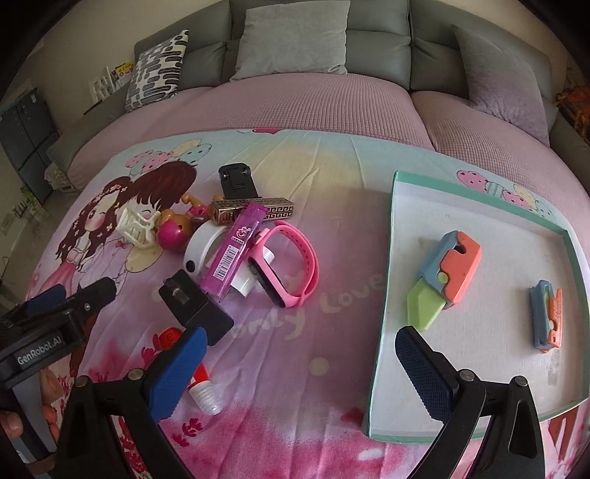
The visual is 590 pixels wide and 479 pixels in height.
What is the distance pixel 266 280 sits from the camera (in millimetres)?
161

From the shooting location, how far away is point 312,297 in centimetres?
17.9

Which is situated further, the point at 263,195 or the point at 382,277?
the point at 263,195

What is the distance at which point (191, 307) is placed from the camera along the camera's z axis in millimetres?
132

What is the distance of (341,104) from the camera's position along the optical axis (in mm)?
391

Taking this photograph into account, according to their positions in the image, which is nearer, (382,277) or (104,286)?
(104,286)

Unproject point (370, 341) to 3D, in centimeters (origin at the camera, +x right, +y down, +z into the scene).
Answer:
(5.3, 6.0, 15.5)

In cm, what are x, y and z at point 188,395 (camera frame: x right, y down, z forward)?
(-8.7, 10.7, 14.2)

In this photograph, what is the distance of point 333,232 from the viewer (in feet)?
0.685

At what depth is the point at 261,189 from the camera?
248 millimetres

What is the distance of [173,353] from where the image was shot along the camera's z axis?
7.8 centimetres

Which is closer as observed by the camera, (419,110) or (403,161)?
(403,161)

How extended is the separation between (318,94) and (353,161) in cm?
31.2

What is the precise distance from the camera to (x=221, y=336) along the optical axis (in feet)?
0.545

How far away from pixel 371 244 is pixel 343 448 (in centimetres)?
17.1

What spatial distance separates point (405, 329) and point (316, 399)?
85mm

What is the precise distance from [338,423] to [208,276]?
0.141 m

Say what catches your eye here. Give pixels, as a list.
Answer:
- grey sofa (376, 48)
- grey cushion (295, 37)
